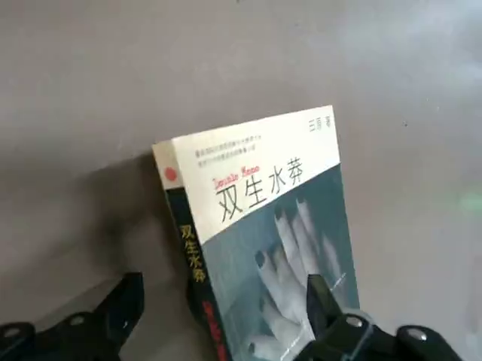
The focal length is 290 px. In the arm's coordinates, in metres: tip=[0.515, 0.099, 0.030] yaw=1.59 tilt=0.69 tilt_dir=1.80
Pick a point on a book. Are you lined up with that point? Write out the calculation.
Book: at (253, 188)
Going straight down, the gripper lands at: (226, 279)
Offset right in the image ≈ 0.018 m
Offset up in the image ≈ 0.049 m
Image right, in the arm's axes = (cos(yaw), sin(yaw)) = (cos(1.59), sin(1.59)) = (-0.019, 1.000)
Image up, in the arm's axes = (-sin(yaw), cos(yaw)) = (-1.000, -0.019)
Move = offset right · image right + offset up · image up = 0.018 · (-0.019, 1.000) + 0.049 · (-1.000, -0.019) = (-0.049, 0.017) m
New position = tip + move = (0.515, 0.099) + (-0.049, 0.017) = (0.466, 0.116) m
Length of the move = √((-0.049)² + 0.017²) = 0.052 m
Lined up (within 0.02 m)? 0.052 ≥ 0.02, so no
